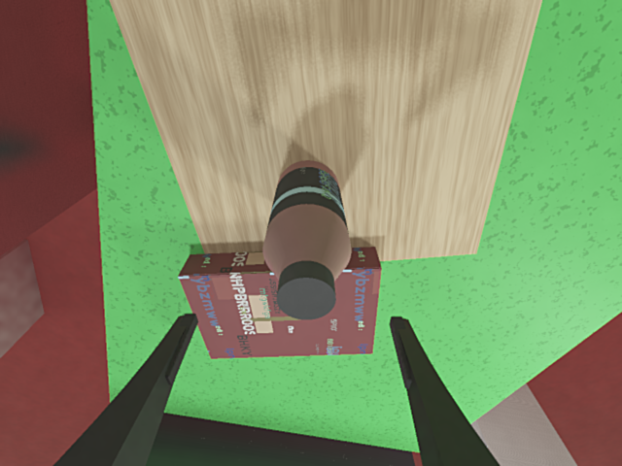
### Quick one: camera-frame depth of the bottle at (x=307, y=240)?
15.9 centimetres

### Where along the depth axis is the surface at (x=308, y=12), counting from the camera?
18.7 centimetres

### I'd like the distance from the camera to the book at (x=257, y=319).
30.0 centimetres

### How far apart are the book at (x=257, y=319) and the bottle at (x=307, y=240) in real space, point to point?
17.3 centimetres

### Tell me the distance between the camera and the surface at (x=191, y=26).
19.2 centimetres

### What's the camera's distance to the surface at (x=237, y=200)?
26.1 centimetres

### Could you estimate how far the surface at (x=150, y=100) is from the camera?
21.6 centimetres

